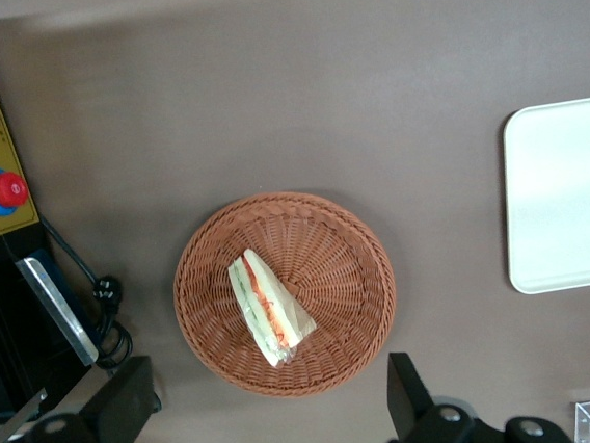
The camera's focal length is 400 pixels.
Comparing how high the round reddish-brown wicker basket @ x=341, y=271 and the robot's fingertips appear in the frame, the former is higher.
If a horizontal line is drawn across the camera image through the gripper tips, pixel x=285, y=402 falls below it.
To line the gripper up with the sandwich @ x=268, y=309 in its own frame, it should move 53 millimetres to the left and 105 millimetres down.
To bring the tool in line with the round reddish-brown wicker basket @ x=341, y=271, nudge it right.
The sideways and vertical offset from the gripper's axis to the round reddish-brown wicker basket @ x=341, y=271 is 40 millimetres to the right and 80 millimetres down.
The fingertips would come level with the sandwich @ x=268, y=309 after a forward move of 318 millimetres.
